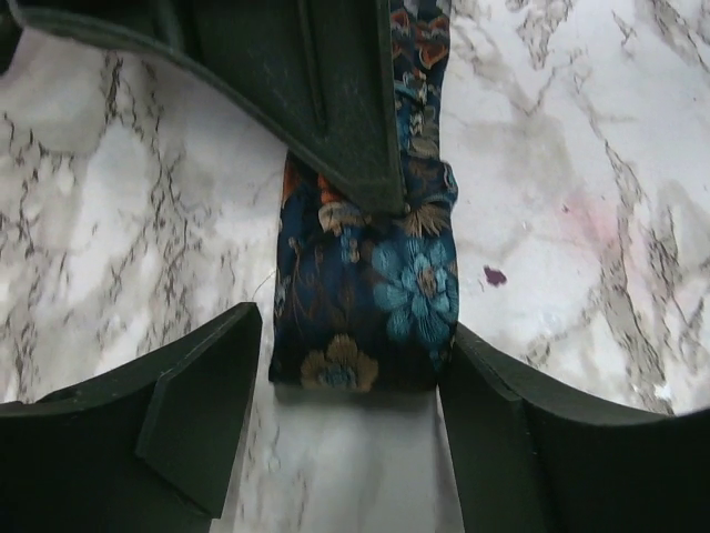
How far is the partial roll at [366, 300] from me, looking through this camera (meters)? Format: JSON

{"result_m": 0.121}

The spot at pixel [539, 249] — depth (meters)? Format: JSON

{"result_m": 0.180}

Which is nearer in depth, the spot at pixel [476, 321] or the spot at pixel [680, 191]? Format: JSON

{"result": "spot at pixel [476, 321]"}

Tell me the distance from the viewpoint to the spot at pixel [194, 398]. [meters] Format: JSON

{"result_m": 0.096}

